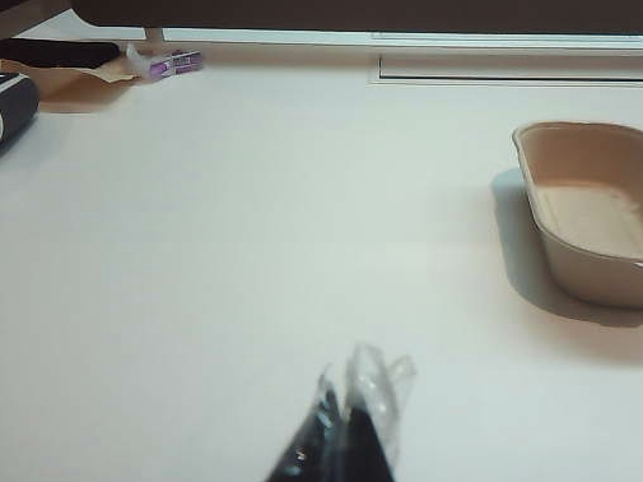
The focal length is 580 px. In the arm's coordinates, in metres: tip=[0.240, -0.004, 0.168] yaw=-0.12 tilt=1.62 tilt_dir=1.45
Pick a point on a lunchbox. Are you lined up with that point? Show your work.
Lunchbox: at (621, 211)
Going straight down, the gripper lands: below the picture
Offset right in the picture ≈ 0.180 m
Offset up in the picture ≈ 0.323 m
Picture right, in the arm's axes = (cos(yaw), sin(yaw)) = (cos(-0.12), sin(-0.12)) = (0.993, -0.120)
Picture up, in the arm's axes = (-sin(yaw), cos(yaw)) = (0.120, 0.993)
Move = offset right * picture right + offset up * picture up = 0.180 * (0.993, -0.120) + 0.323 * (0.120, 0.993) = (0.217, 0.299) m
Goal = tip + move = (0.240, -0.004) + (0.217, 0.299) = (0.457, 0.295) m
Length of the move = sqrt(0.217^2 + 0.299^2) = 0.369 m
Lined up (within 0.02 m)? 0.369 >= 0.02, so no
